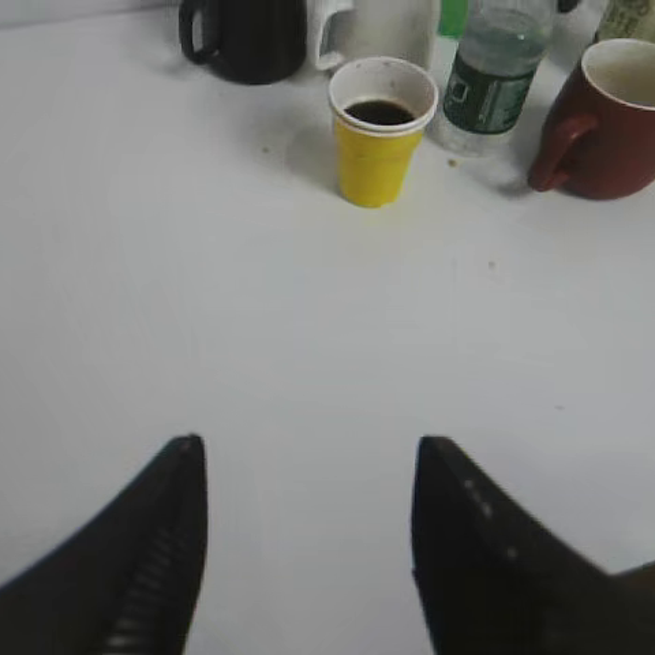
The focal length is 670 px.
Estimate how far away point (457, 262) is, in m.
0.463
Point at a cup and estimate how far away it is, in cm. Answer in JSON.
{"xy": [618, 116], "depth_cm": 43.9}
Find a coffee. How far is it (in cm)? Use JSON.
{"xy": [380, 112], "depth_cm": 46.9}
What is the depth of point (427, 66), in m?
0.569
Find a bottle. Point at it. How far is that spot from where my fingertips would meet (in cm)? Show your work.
Where the fingertips would meet: at (308, 502), depth ≈ 12.0 cm
Bottle: at (504, 44), depth ≈ 45.0 cm
Forward = object depth − fingertip depth = 45.0 − 12.0 = 33.0 cm
Right of the fingertips ≈ 13.7 cm
Down from the fingertips ≈ -20.8 cm
Total distance = √(forward² + right² + down²) = √(33.0² + 13.7² + (-20.8)²) = 41.3 cm
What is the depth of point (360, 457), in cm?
37.7
